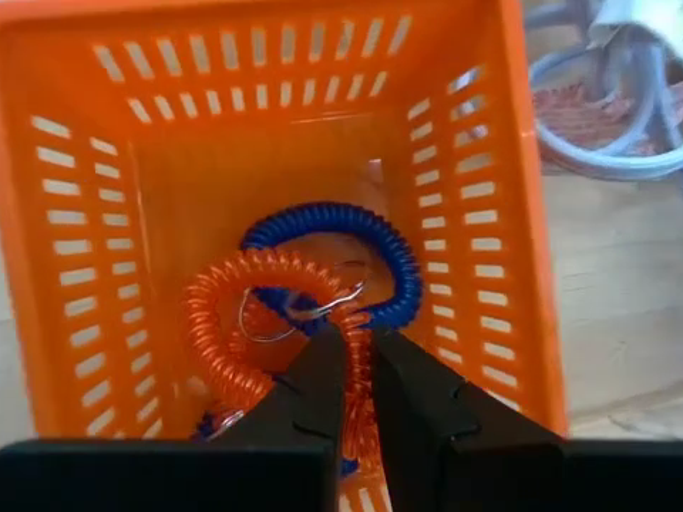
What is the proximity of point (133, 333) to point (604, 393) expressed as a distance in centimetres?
16.8

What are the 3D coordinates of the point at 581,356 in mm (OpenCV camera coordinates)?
(88, 37, 174)

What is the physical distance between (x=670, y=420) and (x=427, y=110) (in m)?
0.154

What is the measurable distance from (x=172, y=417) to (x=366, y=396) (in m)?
0.077

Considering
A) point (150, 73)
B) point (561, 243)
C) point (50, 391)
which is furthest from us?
point (561, 243)

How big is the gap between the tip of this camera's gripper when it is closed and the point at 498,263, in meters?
0.040

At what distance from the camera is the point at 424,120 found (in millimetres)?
137

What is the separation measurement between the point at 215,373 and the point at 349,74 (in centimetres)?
8.8

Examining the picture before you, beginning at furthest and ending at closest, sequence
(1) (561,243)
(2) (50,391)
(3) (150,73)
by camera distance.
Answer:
(1) (561,243) > (3) (150,73) > (2) (50,391)

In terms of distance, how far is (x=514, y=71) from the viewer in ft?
0.336

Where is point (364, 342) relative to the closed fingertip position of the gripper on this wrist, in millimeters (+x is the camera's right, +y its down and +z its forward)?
(1, -1, -4)

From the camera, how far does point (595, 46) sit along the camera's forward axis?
0.360ft

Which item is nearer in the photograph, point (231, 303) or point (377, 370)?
point (377, 370)

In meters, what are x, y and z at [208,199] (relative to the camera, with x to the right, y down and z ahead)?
(-0.043, -0.018, 0.145)

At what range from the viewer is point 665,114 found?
11.7 cm

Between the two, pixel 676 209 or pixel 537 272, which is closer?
pixel 537 272

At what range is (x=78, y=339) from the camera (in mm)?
102

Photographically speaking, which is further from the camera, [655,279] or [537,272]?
[655,279]

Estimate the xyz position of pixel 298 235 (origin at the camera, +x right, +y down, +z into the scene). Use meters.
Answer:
(-0.013, -0.006, 0.137)

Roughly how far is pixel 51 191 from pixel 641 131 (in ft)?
0.459

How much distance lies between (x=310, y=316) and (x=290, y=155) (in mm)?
54

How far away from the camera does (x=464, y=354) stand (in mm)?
136

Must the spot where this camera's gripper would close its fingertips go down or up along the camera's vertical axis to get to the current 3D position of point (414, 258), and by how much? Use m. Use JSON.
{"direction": "up", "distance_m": 0.019}

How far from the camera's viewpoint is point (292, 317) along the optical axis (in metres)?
0.129

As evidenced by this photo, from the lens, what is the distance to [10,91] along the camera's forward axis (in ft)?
0.290

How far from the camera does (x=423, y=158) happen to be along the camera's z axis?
14.1 cm

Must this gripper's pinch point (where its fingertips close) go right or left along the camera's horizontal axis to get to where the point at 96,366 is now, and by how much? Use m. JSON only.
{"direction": "left", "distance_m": 0.063}
